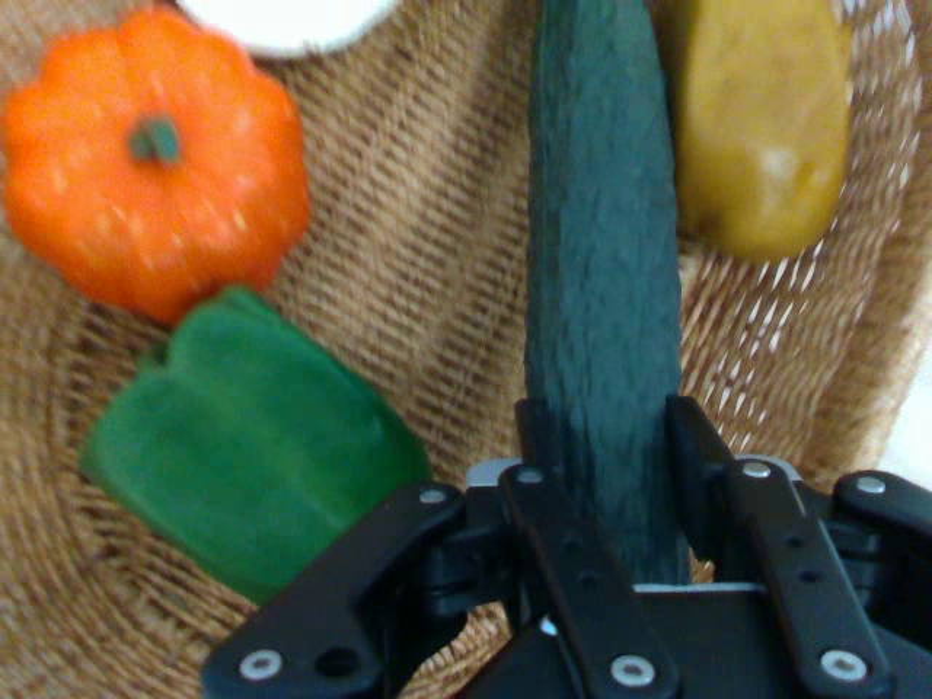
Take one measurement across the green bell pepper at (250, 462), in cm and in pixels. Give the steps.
Real size ≈ 5.8 cm
Endpoints: (181, 550), (333, 358)
Size in pixels = √((333 − 181)² + (550 − 358)²) = 245 px
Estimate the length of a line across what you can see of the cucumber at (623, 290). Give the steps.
Real size ≈ 3.4 cm
Endpoints: (529, 294), (679, 289)
Size in pixels = √((679 − 529)² + (294 − 289)²) = 150 px
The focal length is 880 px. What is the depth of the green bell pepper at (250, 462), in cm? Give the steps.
Distance = focal length × real size ÷ size in pixels = 880 × 5.8 ÷ 245 = 20.8 cm
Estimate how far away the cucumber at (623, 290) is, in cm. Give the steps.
Distance = focal length × real size ÷ size in pixels = 880 × 3.4 ÷ 150 = 19.9 cm
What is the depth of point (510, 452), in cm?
28.1
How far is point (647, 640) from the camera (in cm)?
9.8
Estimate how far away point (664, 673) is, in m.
0.092
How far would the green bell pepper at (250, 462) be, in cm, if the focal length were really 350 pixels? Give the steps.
Distance = focal length × real size ÷ size in pixels = 350 × 5.8 ÷ 245 = 8.3 cm
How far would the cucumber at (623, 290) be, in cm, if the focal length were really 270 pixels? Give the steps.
Distance = focal length × real size ÷ size in pixels = 270 × 3.4 ÷ 150 = 6.1 cm
